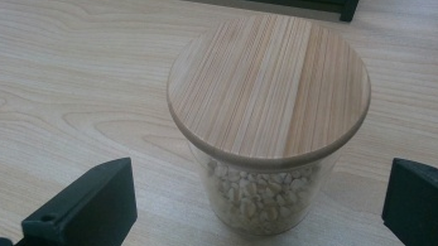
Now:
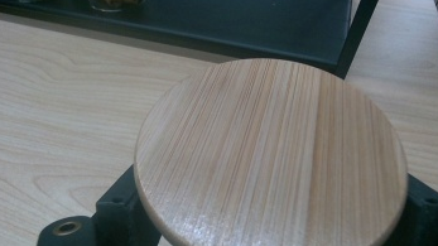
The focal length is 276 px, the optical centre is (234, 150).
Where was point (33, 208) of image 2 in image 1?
[64, 139]
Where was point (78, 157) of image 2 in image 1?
[100, 96]
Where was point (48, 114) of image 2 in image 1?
[69, 60]
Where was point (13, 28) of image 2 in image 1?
out of view
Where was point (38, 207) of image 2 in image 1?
[69, 138]
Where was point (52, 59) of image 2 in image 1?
[68, 11]
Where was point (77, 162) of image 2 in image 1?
[99, 100]
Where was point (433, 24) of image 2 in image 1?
out of view
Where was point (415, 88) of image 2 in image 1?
[429, 21]
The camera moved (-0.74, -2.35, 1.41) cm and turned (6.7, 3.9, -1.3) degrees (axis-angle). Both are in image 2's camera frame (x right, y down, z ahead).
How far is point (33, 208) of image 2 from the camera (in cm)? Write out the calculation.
Match in image 1: (64, 139)
Lens distortion: small
Without the rotation = (64, 139) rotated by (-6.7, -3.9, 1.3) degrees = (37, 167)
Parallax in y = 167 − 208 = -41 px
Pixels from centre = 167 − 150 = 17 px
Depth = (focal length × move down − pixels from centre × move ahead) ÷ parallax = (276 × (-2.35) − 17 × 1.41) ÷ (-41) = (-648.6 − 23.97) ÷ (-41) = -672.57 ÷ (-41) = 16.4 cm
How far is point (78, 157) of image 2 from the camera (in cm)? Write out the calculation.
Match in image 1: (100, 96)
Lens distortion: small
Without the rotation = (100, 96) rotated by (-6.7, -3.9, 1.3) degrees = (79, 124)
Parallax in y = 124 − 157 = -33 px
Pixels from centre = 124 − 150 = -26 px
Depth = (focal length × move down − pixels from centre × move ahead) ÷ parallax = (276 × (-2.35) − (-26) × 1.41) ÷ (-33) = (-648.6 − (-36.66)) ÷ (-33) = -611.94 ÷ (-33) = 18.5 cm
